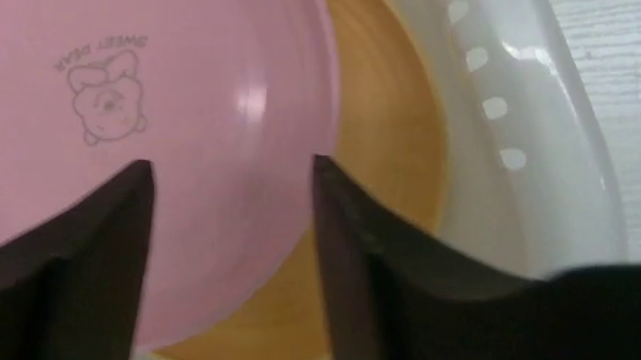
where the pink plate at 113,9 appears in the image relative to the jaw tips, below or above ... above
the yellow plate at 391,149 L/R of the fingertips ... right
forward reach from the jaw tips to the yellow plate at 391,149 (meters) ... 0.05
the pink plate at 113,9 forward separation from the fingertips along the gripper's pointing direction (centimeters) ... 10
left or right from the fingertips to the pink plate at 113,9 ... left
